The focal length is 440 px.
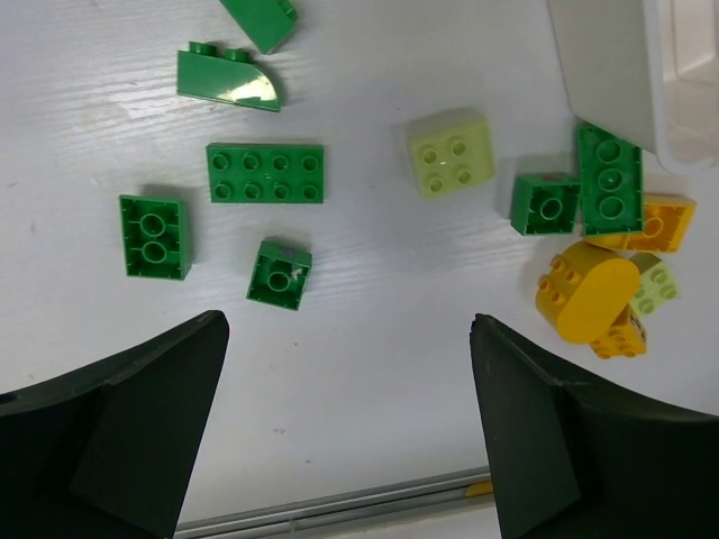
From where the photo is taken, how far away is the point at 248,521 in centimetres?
38.1

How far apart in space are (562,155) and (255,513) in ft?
1.200

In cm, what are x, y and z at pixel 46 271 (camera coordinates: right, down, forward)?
(-19.0, -0.1, 26.5)

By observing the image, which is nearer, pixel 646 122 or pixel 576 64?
pixel 646 122

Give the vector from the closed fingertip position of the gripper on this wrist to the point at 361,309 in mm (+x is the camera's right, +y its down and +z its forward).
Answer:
(7, 7, 147)

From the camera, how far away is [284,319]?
0.967ft

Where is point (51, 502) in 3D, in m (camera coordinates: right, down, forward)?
(-0.051, 0.038, 0.072)

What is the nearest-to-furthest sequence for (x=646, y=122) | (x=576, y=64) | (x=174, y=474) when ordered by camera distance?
(x=174, y=474)
(x=646, y=122)
(x=576, y=64)

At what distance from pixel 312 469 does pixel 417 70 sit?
0.304 m

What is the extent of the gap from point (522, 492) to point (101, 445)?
0.284 feet

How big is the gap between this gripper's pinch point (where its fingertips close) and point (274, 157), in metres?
0.124

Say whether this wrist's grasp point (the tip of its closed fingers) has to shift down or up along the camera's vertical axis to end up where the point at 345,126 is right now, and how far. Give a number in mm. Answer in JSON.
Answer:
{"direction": "up", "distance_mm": 98}

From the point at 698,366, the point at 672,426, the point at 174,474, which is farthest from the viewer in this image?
the point at 698,366

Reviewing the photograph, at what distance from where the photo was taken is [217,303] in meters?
0.285

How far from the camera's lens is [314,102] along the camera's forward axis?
0.237 meters

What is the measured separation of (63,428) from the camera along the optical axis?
7.2 centimetres

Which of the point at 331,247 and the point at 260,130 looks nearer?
the point at 260,130

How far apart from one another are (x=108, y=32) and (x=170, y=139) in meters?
0.056

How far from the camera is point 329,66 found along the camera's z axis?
23.0 centimetres

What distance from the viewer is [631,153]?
0.245 metres

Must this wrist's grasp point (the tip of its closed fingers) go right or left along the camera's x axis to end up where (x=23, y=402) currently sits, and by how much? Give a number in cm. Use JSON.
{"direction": "left", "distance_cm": 5.1}

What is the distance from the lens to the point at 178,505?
0.115 metres

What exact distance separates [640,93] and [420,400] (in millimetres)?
243

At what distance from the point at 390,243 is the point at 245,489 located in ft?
0.795

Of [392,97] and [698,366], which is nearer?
[392,97]

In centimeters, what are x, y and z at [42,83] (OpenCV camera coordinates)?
(-16.1, -9.7, 22.2)

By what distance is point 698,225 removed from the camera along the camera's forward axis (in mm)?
291
